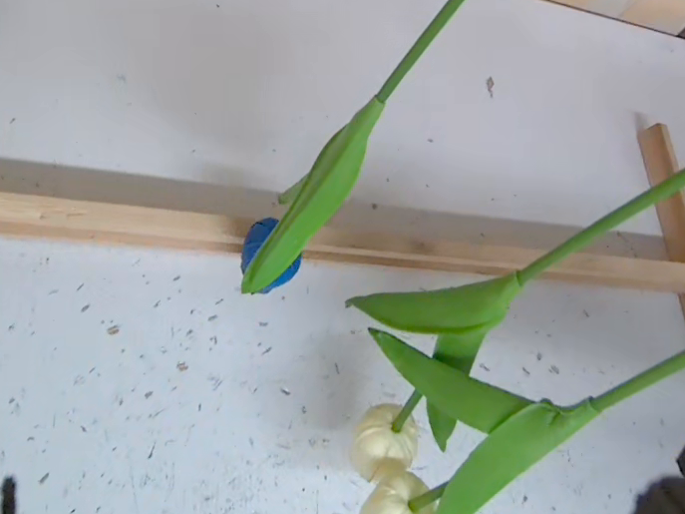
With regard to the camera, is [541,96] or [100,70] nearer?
[100,70]

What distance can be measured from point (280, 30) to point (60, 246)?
0.735ft

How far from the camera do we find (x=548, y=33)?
0.617 meters

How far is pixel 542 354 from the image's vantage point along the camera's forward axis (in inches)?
20.22

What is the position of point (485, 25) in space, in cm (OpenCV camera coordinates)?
(13.0, -20.0, 58.8)

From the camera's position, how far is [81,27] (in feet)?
1.431

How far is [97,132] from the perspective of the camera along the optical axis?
42.3 cm

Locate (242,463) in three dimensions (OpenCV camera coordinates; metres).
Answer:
(-0.059, 0.107, 0.410)

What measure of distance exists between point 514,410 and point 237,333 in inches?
7.22

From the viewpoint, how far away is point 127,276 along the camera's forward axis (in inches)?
16.10

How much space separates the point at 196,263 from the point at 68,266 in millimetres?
77

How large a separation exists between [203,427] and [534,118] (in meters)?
0.365

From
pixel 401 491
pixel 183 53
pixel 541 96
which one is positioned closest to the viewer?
pixel 401 491

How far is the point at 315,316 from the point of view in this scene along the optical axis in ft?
1.479

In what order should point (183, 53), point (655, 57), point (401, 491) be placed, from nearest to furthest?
point (401, 491) → point (183, 53) → point (655, 57)

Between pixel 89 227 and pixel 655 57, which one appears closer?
pixel 89 227

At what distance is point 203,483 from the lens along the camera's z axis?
399mm

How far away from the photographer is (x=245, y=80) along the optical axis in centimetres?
47.6

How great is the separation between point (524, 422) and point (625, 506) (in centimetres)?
25.2

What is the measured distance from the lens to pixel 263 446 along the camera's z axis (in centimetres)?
41.7

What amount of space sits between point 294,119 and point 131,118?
0.387 feet

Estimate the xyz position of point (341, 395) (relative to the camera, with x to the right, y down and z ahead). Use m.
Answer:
(-0.002, 0.078, 0.444)

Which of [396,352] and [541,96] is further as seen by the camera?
[541,96]
